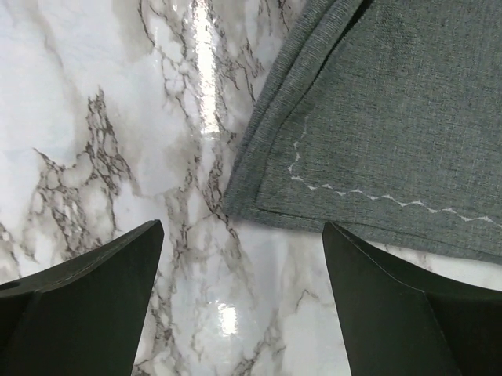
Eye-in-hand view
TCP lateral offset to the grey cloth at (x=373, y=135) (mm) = right 88
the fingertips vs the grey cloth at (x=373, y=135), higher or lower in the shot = lower
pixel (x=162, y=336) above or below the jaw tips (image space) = below
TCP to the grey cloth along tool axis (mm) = 81
